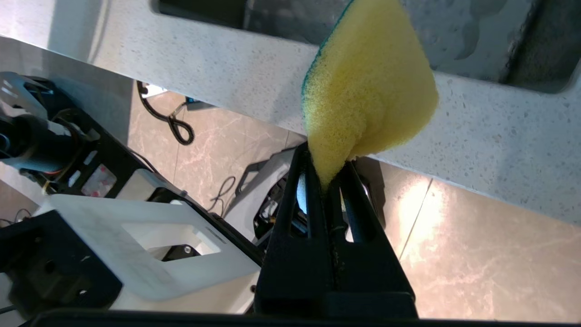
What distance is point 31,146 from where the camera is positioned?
0.450m

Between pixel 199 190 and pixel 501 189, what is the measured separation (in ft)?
4.924

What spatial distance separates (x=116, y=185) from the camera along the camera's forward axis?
49.8cm

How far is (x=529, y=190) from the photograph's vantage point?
26.4 cm

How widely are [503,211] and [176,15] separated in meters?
1.170

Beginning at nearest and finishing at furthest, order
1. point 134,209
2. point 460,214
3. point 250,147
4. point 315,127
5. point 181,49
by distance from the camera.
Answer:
point 315,127 → point 134,209 → point 181,49 → point 460,214 → point 250,147

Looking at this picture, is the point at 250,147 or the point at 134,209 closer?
the point at 134,209

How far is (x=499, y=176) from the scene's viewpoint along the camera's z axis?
0.272 meters

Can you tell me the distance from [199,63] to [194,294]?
0.290m

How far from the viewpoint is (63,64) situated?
1945mm

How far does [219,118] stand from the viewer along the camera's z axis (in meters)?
1.476

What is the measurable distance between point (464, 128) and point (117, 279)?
321 millimetres

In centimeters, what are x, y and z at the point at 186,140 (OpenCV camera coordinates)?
(-56.6, -13.2, 158.4)

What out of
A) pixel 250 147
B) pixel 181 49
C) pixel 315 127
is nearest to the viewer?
pixel 315 127

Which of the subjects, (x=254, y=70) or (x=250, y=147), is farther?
(x=250, y=147)

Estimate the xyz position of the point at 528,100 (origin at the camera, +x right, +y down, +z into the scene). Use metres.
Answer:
(0.209, -0.056, 0.255)

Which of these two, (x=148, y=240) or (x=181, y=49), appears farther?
(x=181, y=49)

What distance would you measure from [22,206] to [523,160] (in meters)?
3.321

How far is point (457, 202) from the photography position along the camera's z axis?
1090 millimetres

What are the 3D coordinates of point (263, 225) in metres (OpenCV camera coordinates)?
(-0.110, 0.239, 1.158)

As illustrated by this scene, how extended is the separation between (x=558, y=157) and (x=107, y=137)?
2.063ft

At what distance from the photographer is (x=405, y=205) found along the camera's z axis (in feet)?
3.844

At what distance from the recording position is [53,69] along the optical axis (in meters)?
2.002
